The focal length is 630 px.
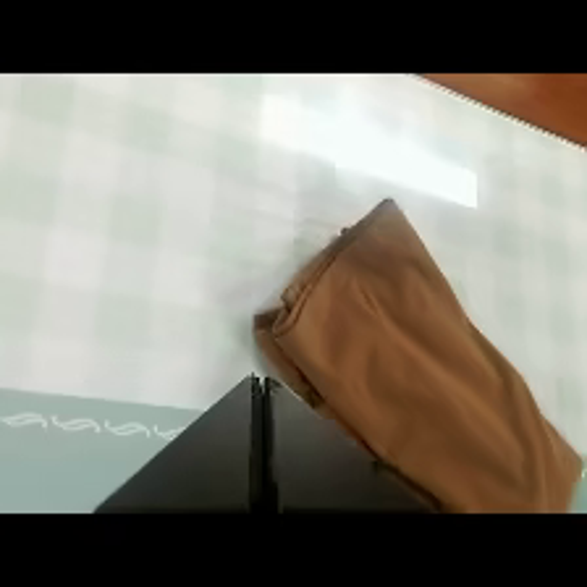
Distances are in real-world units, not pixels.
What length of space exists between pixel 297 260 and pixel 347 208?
0.08 meters

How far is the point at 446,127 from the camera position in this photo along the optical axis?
0.65 m

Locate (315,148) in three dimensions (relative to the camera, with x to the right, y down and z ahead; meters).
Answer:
(0.038, -0.140, 0.564)

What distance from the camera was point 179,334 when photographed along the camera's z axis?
0.47m

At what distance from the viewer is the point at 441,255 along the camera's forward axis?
0.60 meters

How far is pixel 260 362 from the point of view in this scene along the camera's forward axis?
1.610 feet

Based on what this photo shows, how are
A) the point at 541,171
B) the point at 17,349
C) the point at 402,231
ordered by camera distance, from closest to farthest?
the point at 17,349, the point at 402,231, the point at 541,171

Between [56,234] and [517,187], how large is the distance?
484 millimetres

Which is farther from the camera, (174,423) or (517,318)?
(517,318)

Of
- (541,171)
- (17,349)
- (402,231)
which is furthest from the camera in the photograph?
(541,171)

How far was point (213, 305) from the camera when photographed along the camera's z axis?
48.4 cm

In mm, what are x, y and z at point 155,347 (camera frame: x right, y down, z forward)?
(-85, 31, 455)

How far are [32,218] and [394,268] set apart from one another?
28.3cm

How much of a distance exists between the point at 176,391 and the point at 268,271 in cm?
12.6

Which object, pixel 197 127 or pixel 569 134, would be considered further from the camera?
pixel 569 134

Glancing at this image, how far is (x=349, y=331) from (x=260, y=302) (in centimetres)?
7.4

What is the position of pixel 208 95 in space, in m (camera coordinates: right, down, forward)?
(-0.054, -0.174, 0.526)

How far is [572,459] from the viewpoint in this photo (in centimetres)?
55.7

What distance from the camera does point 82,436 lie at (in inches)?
16.45

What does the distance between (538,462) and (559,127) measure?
418 mm

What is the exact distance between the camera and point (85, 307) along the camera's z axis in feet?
1.44

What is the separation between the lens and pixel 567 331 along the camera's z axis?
66.3 cm

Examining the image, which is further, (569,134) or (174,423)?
(569,134)
